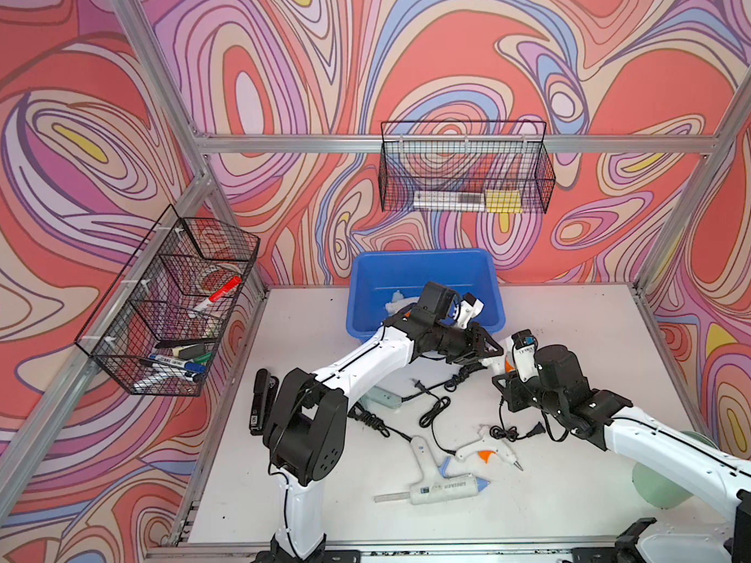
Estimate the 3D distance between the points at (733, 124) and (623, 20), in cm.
33.9
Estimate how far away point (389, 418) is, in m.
0.95
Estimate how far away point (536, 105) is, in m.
0.88
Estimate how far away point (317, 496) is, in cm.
58.2
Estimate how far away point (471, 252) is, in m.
1.17
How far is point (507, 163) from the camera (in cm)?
97.9
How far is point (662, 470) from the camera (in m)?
0.52
